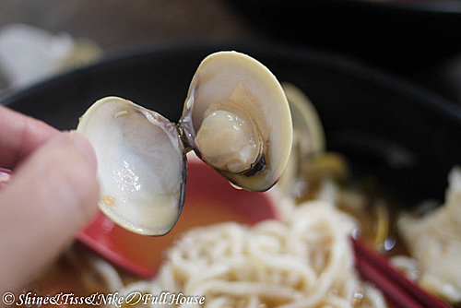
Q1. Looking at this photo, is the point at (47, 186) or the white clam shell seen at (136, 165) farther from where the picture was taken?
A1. the white clam shell seen at (136, 165)

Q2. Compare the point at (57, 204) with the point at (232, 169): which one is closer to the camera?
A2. the point at (57, 204)

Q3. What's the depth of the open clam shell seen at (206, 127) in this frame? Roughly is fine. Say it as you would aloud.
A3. nineteen centimetres

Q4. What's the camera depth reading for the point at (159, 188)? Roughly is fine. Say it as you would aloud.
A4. nineteen centimetres

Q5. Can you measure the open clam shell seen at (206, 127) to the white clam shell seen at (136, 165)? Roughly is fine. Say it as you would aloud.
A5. two centimetres

